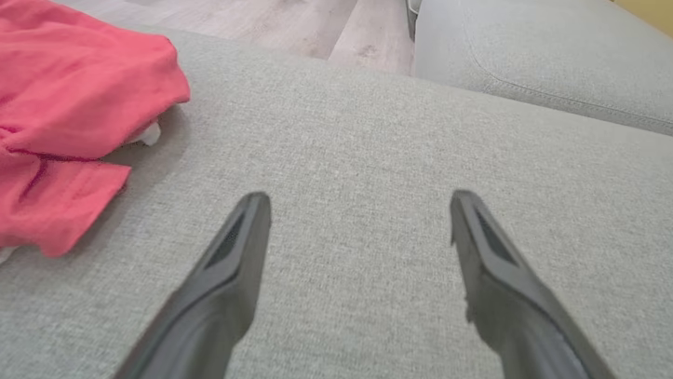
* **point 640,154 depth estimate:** 13.7 in
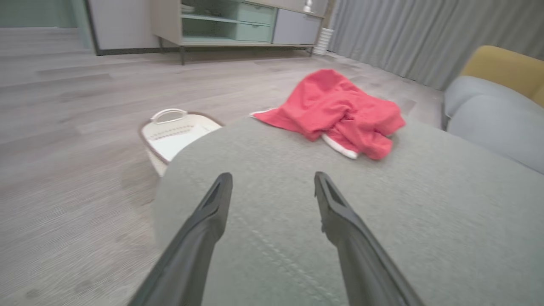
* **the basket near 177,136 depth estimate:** 27.2 in
